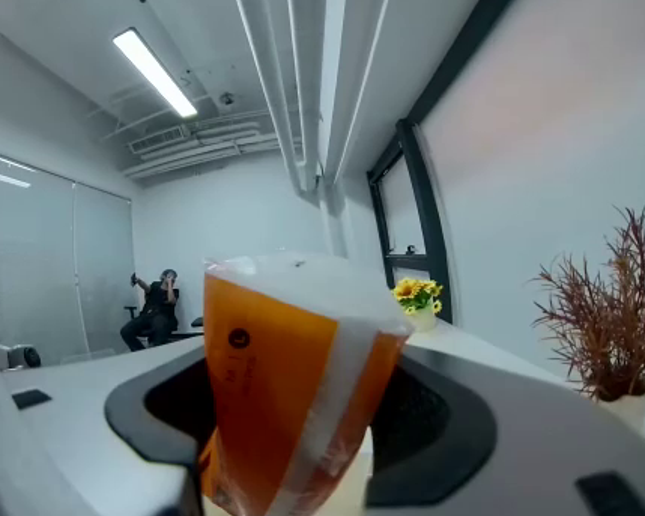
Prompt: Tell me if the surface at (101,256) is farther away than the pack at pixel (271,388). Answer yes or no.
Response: Yes

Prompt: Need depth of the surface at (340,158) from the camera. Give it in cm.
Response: Approximately 222.5cm

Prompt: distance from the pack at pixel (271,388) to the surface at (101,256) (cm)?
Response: Approximately 371.9cm

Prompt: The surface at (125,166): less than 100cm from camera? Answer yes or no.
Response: No

